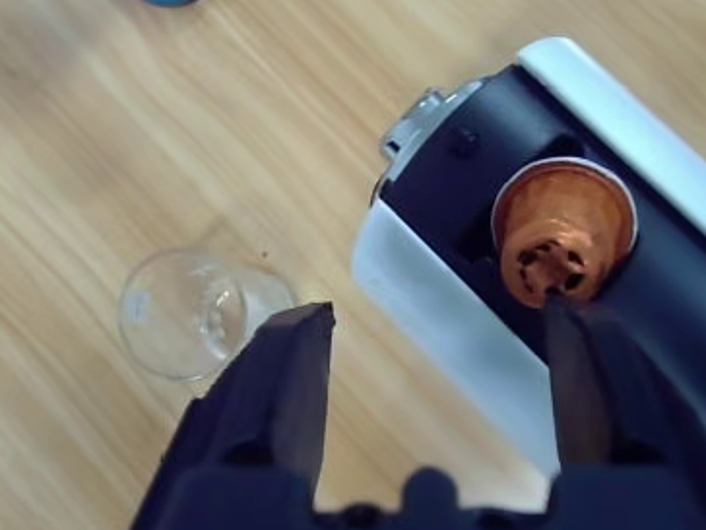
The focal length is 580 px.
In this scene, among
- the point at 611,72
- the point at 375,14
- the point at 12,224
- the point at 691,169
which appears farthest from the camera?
the point at 12,224

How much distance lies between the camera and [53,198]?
0.449 m

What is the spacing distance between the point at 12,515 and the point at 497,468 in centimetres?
35.0

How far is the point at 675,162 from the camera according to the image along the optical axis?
0.470ft

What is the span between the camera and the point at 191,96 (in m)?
0.427

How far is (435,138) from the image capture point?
15.3 cm

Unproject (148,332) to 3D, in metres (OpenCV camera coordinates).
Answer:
(-0.140, 0.048, 0.416)

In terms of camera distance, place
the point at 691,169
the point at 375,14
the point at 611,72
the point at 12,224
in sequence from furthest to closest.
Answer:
the point at 12,224 > the point at 375,14 > the point at 611,72 > the point at 691,169

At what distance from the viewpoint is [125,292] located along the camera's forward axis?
42.5cm

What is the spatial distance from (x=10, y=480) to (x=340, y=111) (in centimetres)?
35.2

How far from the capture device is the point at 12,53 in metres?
0.473

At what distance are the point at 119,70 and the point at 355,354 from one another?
261 mm

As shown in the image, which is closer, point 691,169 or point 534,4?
point 691,169

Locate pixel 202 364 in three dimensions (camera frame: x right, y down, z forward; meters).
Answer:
(-0.101, 0.068, 0.402)

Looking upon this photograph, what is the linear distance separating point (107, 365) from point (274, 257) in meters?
0.143

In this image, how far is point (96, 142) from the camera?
1.458ft

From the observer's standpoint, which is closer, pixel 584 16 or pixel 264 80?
pixel 584 16

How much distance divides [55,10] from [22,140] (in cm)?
9.6

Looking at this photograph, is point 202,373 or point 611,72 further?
point 202,373

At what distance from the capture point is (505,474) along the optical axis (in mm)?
337

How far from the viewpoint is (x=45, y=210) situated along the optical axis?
450mm

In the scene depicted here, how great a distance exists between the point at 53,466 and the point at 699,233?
1.452ft

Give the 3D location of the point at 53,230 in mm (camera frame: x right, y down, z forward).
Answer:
(-211, -23, 446)
